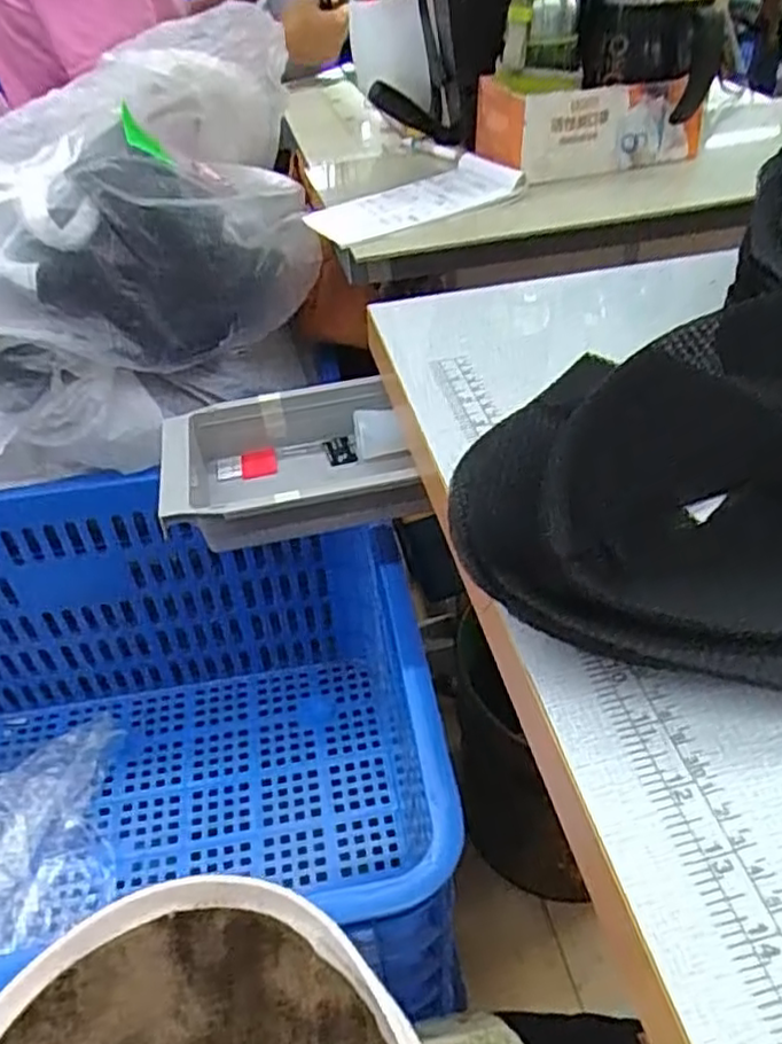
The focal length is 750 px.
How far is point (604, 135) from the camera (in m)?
0.698
